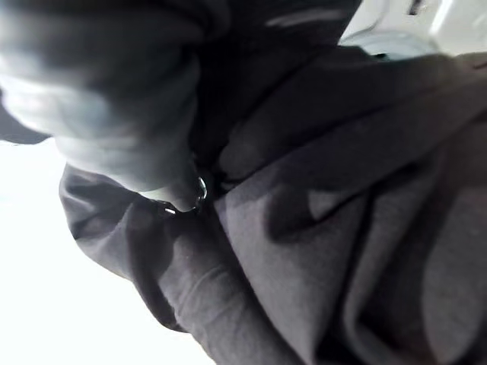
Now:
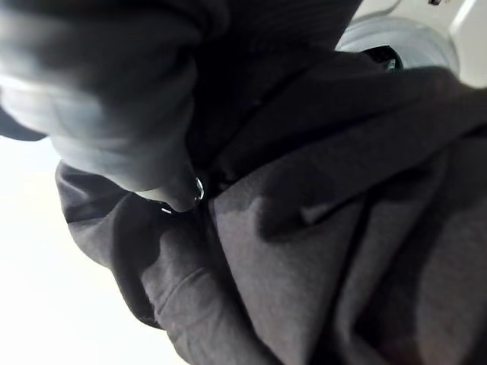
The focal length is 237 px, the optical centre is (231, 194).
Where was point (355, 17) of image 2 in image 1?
[344, 37]
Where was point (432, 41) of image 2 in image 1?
[415, 45]
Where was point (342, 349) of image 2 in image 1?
on the gripper
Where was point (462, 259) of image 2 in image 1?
on the gripper
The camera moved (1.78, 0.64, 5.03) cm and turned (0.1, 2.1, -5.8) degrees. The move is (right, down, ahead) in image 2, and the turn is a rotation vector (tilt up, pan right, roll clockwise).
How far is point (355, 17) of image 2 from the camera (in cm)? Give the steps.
Same point in image 1: (344, 37)
Lens distortion: small
Corrected for the turn = (344, 37) rotated by (-0.1, -2.1, 5.8) degrees = (348, 52)
Shift in y = 52 - 17 = 35 px
Pixels from centre = 52 - 194 = -142 px
Depth = (focal length · move down - pixels from centre · move ahead) / shift = (237 · 0.64 - (-142) · 5.03) / 35 = (151.68 - (-714.26)) / 35 = 865.94 / 35 = 24.7 cm
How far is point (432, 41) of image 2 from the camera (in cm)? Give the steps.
Same point in image 1: (415, 45)
Lens distortion: small
Corrected for the turn = (415, 45) rotated by (-0.1, -2.1, 5.8) degrees = (415, 68)
Shift in y = 68 - 41 = 27 px
Pixels from centre = 68 - 194 = -126 px
Depth = (focal length · move down - pixels from centre · move ahead) / shift = (237 · 0.64 - (-126) · 5.03) / 27 = (151.68 - (-633.78)) / 27 = 785.46 / 27 = 29.1 cm
